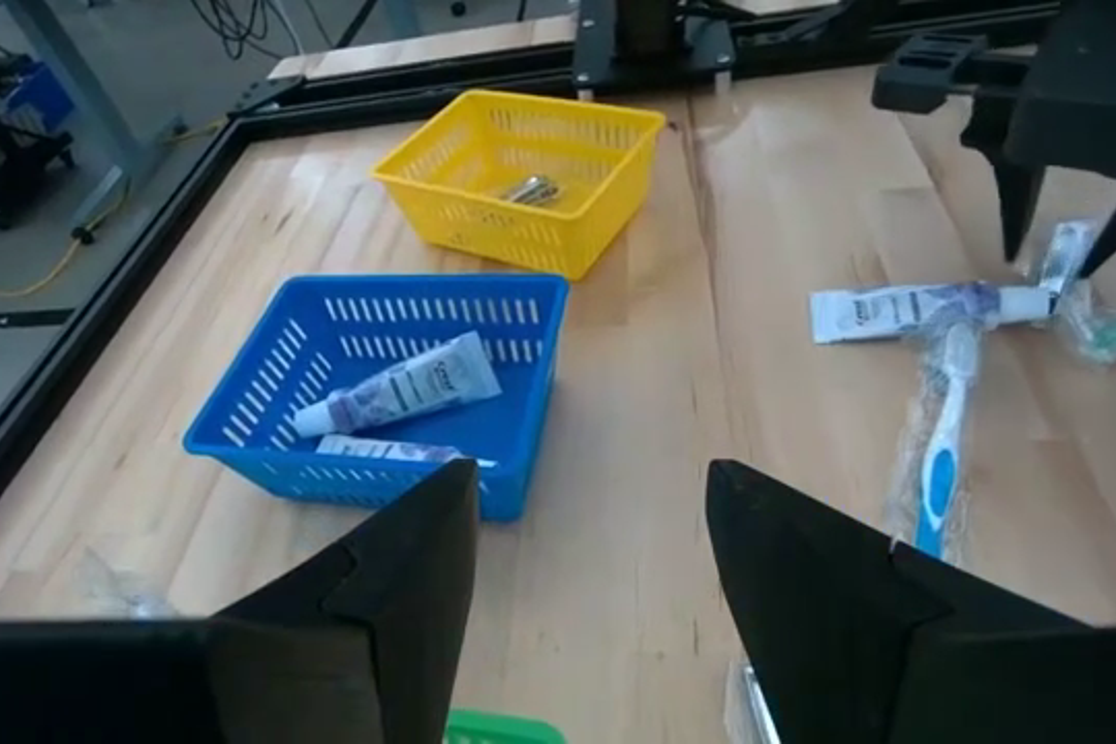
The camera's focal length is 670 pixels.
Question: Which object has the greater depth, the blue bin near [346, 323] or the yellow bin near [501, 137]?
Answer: the yellow bin

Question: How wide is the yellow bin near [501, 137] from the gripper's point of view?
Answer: about 154 mm

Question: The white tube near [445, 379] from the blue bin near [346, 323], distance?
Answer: about 70 mm

